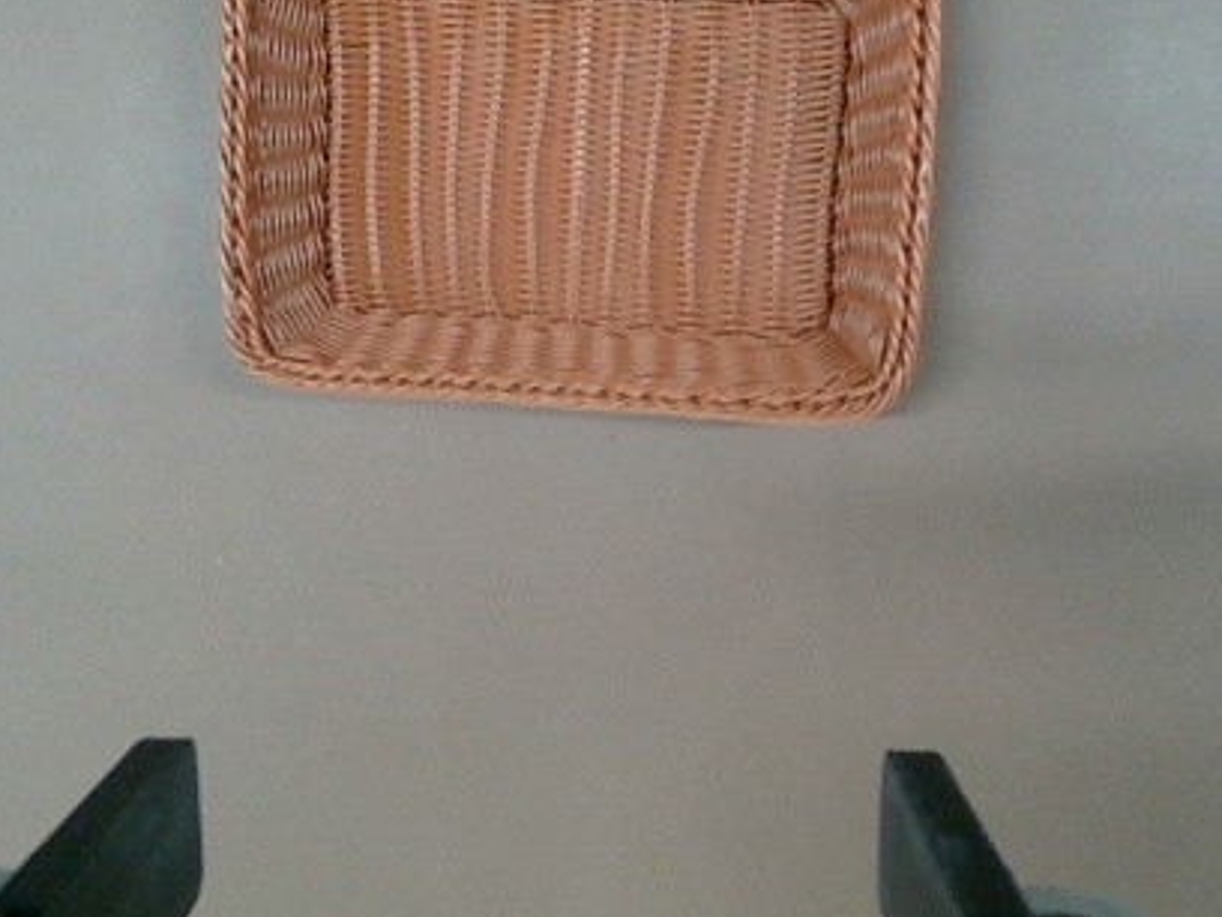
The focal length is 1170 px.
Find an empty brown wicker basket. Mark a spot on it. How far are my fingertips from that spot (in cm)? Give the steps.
Where the fingertips would meet: at (541, 814), depth ≈ 16.4 cm
Empty brown wicker basket: at (259, 139), depth ≈ 58.2 cm
Forward = object depth − fingertip depth = 58.2 − 16.4 = 41.8 cm
Right of the fingertips ≈ -16.8 cm
Down from the fingertips ≈ -18.1 cm
Straight-line distance = √(forward² + right² + down²) = √(41.8² + (-16.8)² + (-18.1)²) = 48.5 cm
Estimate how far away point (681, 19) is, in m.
0.602
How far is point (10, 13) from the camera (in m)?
0.630
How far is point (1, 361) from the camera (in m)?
0.655
